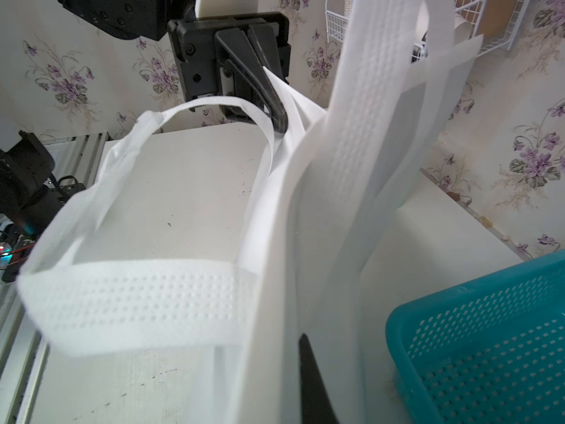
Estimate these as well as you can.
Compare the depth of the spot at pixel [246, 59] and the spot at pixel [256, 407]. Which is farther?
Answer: The spot at pixel [246, 59].
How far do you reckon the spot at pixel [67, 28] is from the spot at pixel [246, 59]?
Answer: 59.8cm.
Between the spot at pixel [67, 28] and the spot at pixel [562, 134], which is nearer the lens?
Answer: The spot at pixel [562, 134].
